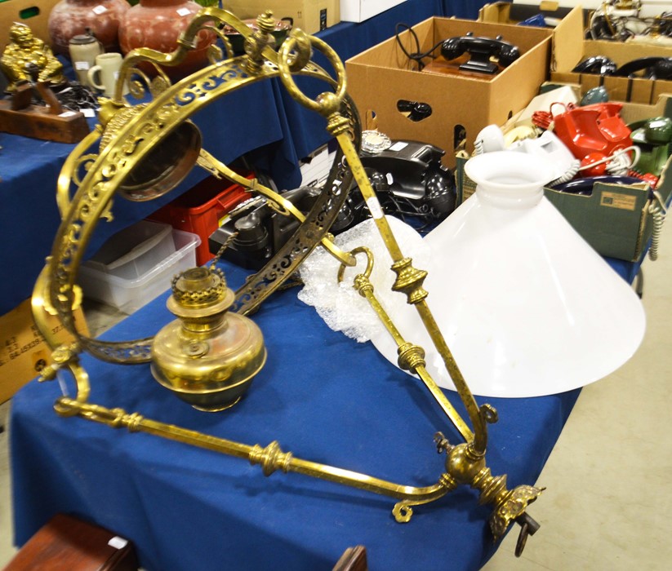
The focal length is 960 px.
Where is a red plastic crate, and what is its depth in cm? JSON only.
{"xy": [202, 210], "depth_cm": 265.2}
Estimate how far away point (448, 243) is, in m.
1.586
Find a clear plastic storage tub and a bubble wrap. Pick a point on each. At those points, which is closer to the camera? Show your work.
Clear plastic storage tub: at (138, 264), depth ~ 258.7 cm
Bubble wrap: at (343, 293), depth ~ 169.9 cm
Compare the depths: 169.9 < 258.7
Closer: bubble wrap
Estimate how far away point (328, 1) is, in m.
2.987
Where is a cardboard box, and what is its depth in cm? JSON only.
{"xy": [445, 90], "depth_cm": 201.4}
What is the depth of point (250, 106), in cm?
268.3
